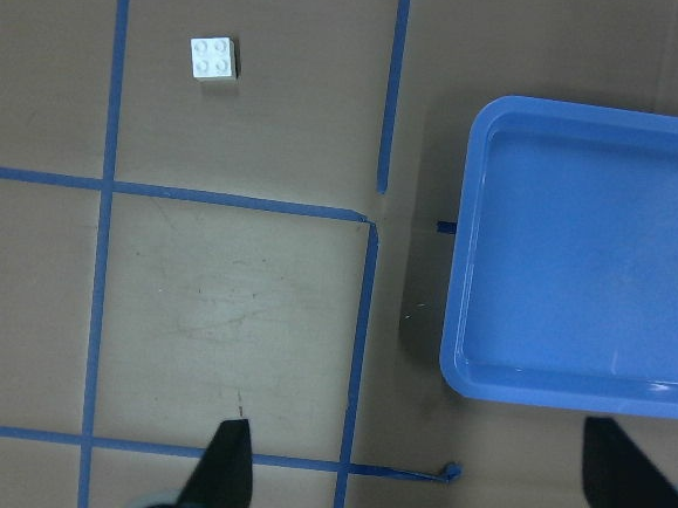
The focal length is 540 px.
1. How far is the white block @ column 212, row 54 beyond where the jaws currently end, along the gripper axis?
It's 32.4 cm.
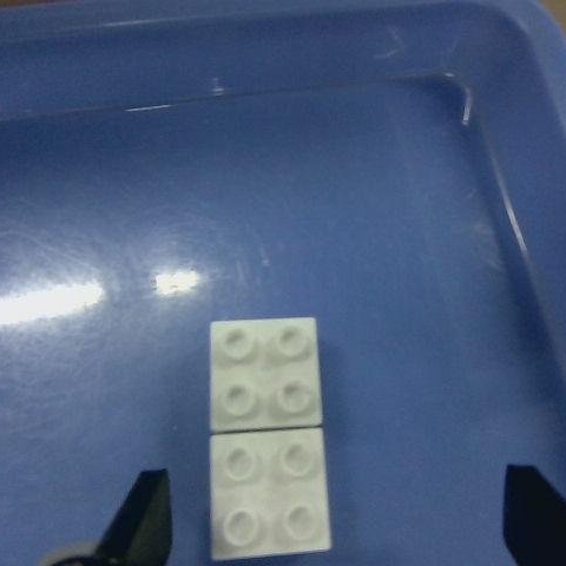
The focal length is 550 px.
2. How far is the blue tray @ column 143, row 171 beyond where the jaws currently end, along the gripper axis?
It's 5.3 cm.
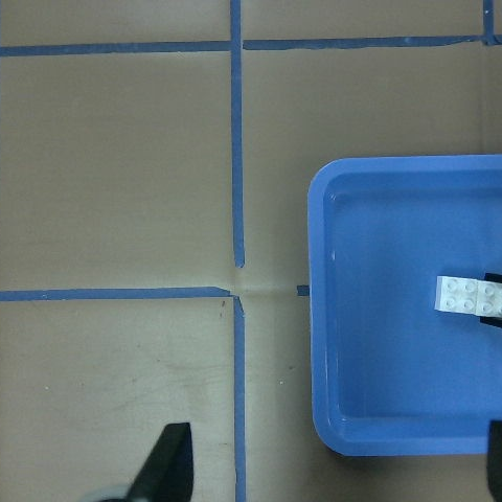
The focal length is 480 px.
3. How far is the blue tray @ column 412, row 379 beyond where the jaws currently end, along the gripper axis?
It's 29.2 cm.
